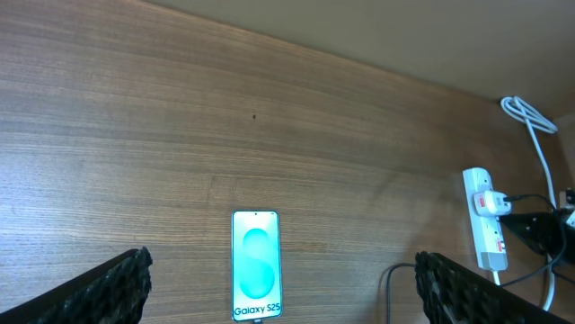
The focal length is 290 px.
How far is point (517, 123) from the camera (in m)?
0.77
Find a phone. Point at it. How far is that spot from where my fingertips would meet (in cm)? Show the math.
Where the fingertips would meet: pixel (285, 266), depth ≈ 9.5 cm
Phone: pixel (256, 257), depth ≈ 41.1 cm
Forward = object depth - fingertip depth = 41.1 - 9.5 = 31.6 cm
Right of the fingertips ≈ -4.4 cm
Down from the fingertips ≈ 10.0 cm
Distance = √(forward² + right² + down²) = √(31.6² + (-4.4)² + 10.0²) = 33.4 cm
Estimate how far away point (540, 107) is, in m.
0.79
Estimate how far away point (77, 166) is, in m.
0.37
